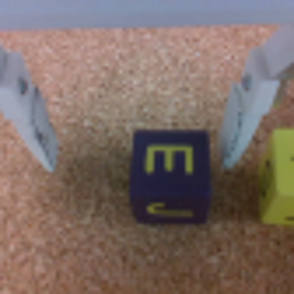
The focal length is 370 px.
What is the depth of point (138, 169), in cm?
16.2
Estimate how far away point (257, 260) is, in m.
0.174
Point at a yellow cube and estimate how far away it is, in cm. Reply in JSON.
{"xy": [278, 166], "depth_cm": 16.0}
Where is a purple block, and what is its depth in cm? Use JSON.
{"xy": [169, 183], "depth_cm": 15.9}
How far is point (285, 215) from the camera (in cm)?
17.1
